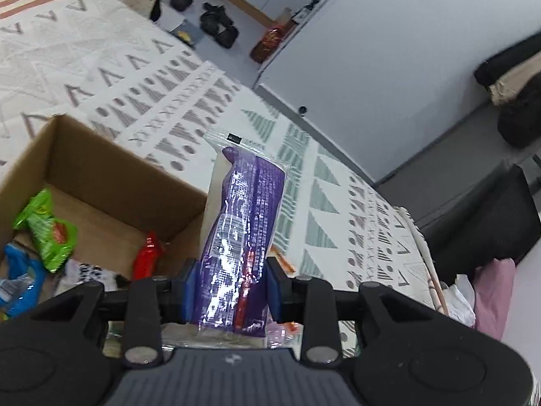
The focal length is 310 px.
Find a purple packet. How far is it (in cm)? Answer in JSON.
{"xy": [231, 287], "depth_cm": 13.0}
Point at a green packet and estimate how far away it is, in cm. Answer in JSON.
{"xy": [54, 237], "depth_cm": 21.9}
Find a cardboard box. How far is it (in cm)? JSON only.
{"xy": [111, 193], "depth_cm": 26.2}
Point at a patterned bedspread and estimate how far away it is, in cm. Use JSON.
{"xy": [33, 49], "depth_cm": 35.3}
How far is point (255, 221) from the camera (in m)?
0.148
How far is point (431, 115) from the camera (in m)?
1.367
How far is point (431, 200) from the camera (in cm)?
127.5
